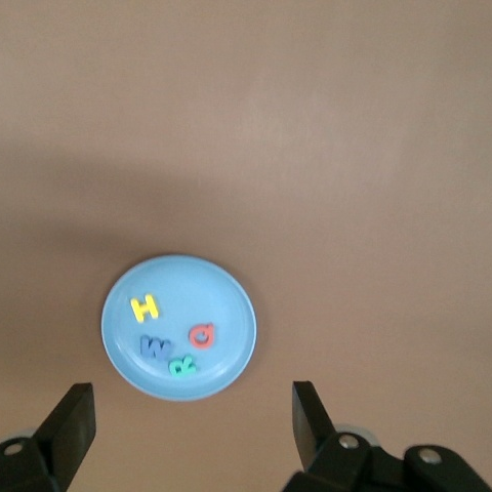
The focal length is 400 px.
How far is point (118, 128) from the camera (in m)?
0.47
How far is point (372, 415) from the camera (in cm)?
54.9
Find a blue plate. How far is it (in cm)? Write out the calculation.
Pixel: (179, 318)
Edge pixels: (101, 328), (255, 328)
Span in pixels = 255 - 101 = 154 px
Real span ≈ 19.5 cm
Distance from the camera = focal length × real span / span in pixels = 400 × 19.5 / 154 = 50.6 cm
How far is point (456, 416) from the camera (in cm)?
54.8
